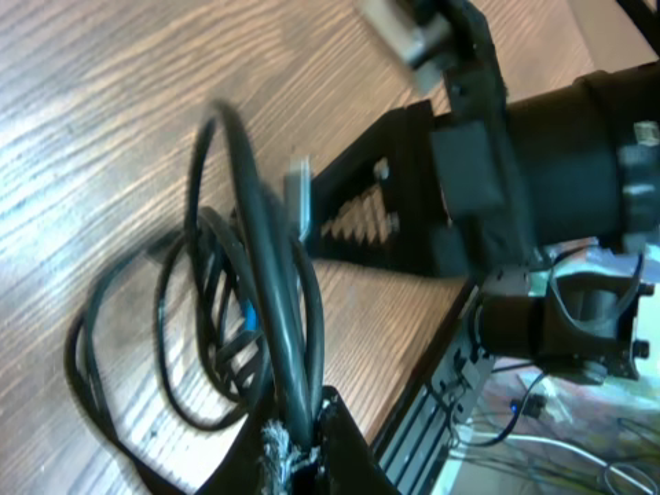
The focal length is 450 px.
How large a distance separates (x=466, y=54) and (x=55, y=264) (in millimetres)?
250

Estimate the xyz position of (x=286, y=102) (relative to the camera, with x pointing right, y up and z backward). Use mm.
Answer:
(-37, 122, -375)

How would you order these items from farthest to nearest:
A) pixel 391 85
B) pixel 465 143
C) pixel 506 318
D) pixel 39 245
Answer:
1. pixel 391 85
2. pixel 506 318
3. pixel 39 245
4. pixel 465 143

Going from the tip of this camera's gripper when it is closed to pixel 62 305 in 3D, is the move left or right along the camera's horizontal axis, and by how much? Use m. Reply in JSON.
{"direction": "left", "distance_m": 0.157}

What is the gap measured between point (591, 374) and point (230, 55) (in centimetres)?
37.5

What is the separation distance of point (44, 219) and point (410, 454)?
34.9cm

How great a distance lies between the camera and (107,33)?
290 mm

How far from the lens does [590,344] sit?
34.8 cm

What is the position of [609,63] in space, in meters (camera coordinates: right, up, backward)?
(0.460, 0.303, -0.752)

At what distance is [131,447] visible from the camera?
27.9cm

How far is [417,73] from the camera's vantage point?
187mm

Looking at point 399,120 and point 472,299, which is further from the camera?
point 472,299

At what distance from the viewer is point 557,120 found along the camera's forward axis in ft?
0.484

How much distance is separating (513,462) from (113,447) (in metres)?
1.408

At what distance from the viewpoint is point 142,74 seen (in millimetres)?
302

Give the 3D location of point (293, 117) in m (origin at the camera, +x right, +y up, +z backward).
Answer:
(-0.031, 0.110, -0.378)

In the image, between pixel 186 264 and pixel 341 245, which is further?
pixel 186 264

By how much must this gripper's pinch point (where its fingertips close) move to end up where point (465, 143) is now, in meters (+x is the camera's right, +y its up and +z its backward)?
(0.045, 0.065, -0.039)

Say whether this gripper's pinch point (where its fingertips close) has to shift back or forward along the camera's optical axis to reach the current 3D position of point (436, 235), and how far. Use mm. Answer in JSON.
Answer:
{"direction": "forward", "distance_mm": 53}

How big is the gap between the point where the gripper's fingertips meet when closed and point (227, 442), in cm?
25.8

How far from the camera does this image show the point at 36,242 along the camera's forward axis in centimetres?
25.6

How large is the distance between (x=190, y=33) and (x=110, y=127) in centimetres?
9.8

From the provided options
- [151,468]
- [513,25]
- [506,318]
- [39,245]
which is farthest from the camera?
[513,25]

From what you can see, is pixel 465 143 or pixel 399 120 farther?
pixel 399 120

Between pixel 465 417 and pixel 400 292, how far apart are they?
13.8 cm

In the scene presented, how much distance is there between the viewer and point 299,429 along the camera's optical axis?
0.076 meters

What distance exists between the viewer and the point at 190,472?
301mm
